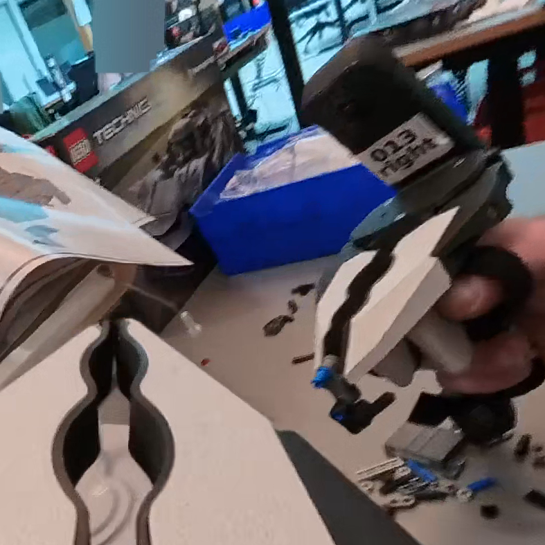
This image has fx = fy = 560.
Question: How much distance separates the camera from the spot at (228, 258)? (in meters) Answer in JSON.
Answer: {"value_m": 0.757}

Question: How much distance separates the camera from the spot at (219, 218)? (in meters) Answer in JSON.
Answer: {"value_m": 0.720}

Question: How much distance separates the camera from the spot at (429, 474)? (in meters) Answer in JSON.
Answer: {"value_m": 0.381}

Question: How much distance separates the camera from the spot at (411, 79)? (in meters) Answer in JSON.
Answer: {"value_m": 0.335}

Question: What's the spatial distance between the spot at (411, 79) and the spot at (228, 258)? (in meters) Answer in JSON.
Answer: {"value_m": 0.447}

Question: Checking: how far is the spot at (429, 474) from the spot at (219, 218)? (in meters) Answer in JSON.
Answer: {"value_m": 0.426}

